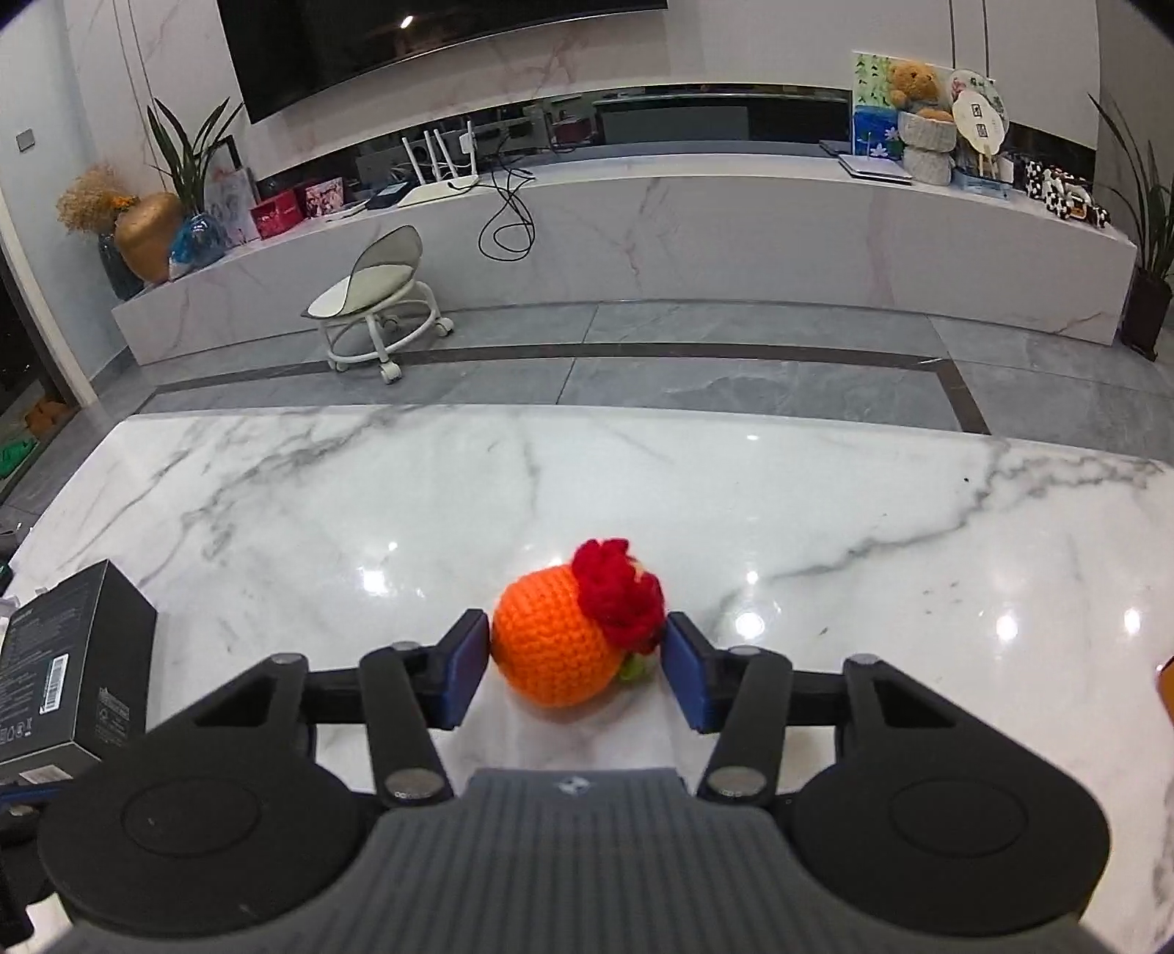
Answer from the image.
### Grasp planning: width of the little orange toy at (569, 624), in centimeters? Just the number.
4.4

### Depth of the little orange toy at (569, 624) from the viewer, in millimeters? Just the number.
124

